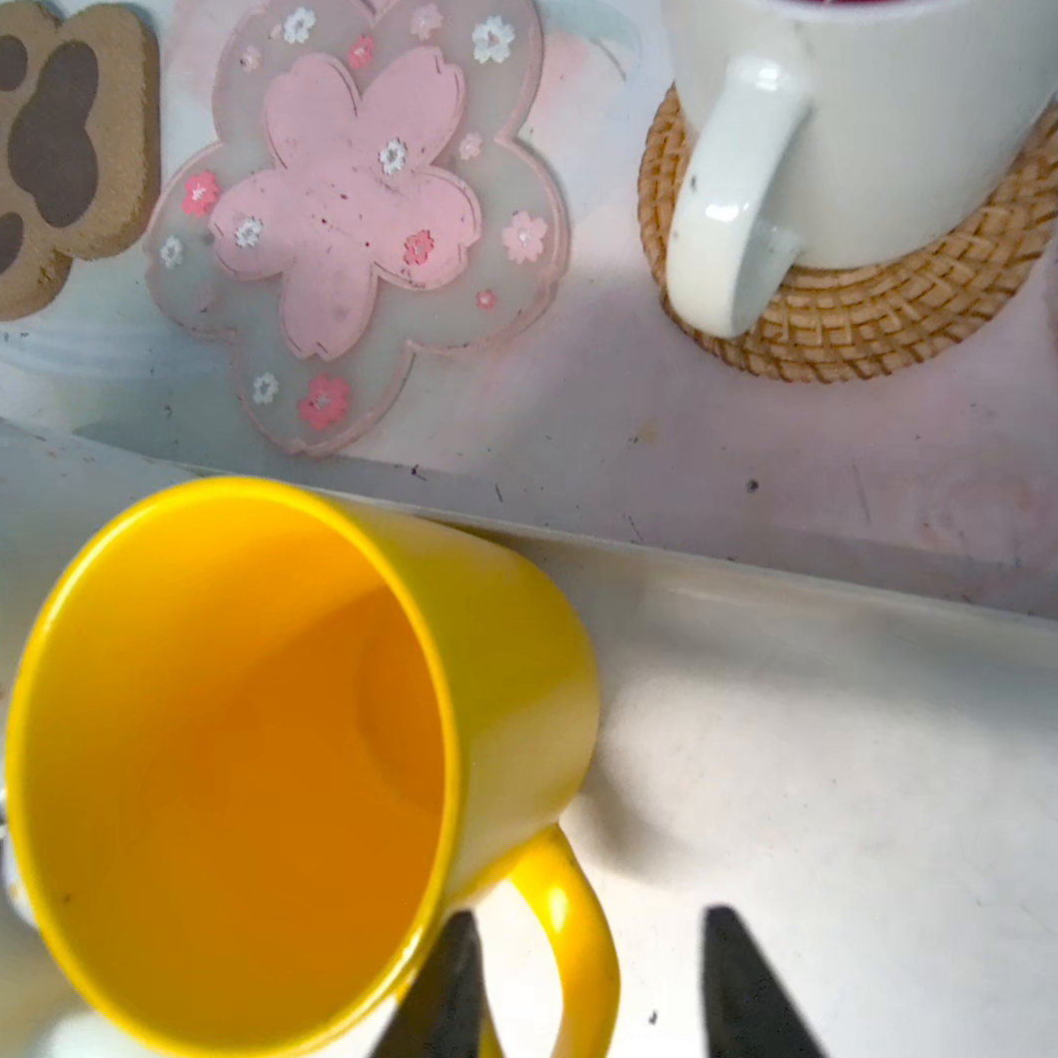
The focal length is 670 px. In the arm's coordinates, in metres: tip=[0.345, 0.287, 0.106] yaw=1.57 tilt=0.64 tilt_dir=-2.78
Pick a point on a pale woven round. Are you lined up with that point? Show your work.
Pale woven round: pixel (849, 324)
Where the gripper would land if lowered straight down: (666, 801)
Error right in the picture ≈ 0.050 m
Error up in the picture ≈ 0.117 m
Picture right, in the arm's axes = (cos(yaw), sin(yaw)) = (cos(1.57), sin(1.57)) = (0.001, 1.000)
Picture up, in the arm's axes = (-sin(yaw), cos(yaw)) = (-1.000, 0.001)
Move = error right * picture right + error up * picture up = 0.050 * (0.001, 1.000) + 0.117 * (-1.000, 0.001) = (-0.117, 0.050) m
Target = tip + move = (0.345, 0.287) + (-0.117, 0.050) = (0.228, 0.337) m
Length of the move = sqrt((-0.117)^2 + 0.050^2) = 0.127 m
Lined up (within 0.02 m)? 0.127 >= 0.02, so no
